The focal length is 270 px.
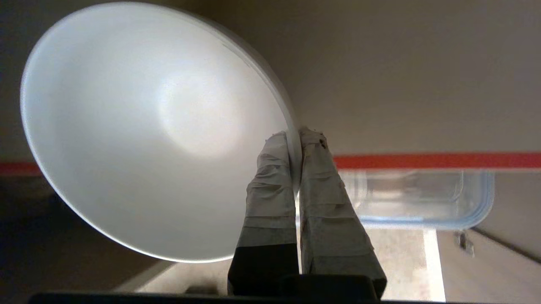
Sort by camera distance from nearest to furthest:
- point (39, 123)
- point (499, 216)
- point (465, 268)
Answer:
point (39, 123)
point (499, 216)
point (465, 268)

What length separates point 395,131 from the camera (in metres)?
0.162

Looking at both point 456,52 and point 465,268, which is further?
point 465,268

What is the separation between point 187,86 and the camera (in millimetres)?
152

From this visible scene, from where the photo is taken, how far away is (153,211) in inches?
6.07

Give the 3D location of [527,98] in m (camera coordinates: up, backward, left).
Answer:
(0.030, -0.149, -0.140)

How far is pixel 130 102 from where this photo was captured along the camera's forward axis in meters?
0.149

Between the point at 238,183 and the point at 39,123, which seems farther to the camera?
the point at 238,183

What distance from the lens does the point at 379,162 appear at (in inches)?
6.39

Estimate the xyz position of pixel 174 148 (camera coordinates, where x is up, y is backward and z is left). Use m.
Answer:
(0.003, -0.167, 0.060)

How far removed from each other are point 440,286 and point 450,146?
59.0 centimetres

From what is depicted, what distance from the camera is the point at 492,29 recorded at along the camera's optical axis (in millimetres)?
154

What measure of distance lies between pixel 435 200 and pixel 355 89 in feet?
0.789

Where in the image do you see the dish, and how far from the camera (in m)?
(148,126), 0.159 m

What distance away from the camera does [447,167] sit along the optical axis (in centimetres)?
15.5

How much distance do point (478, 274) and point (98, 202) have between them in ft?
1.654

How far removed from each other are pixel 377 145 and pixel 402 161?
16mm

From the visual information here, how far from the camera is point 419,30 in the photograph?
0.162 metres
